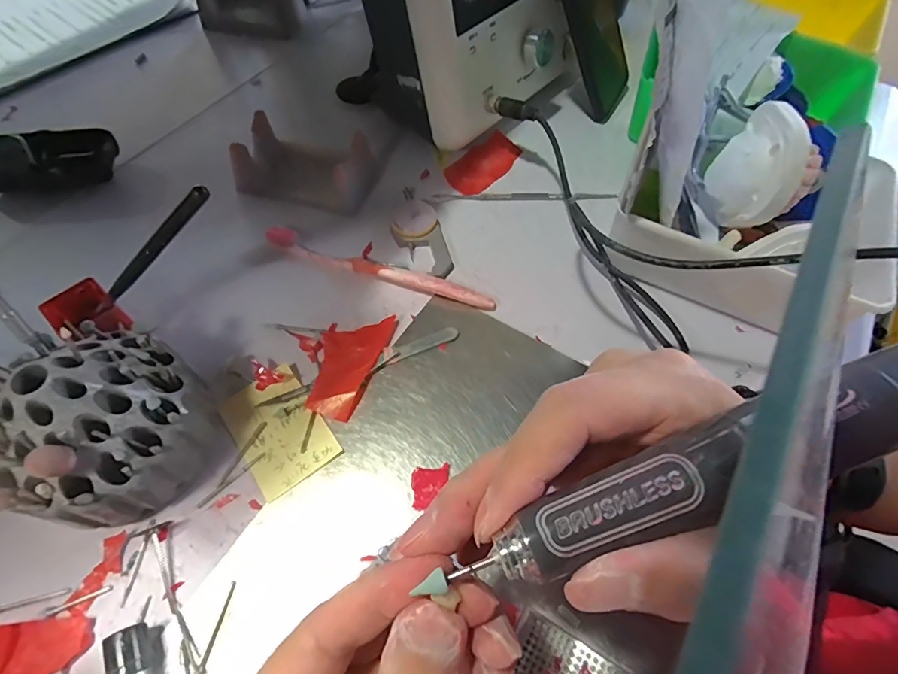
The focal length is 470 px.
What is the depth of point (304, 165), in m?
0.376
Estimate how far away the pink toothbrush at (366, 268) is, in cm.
35.8
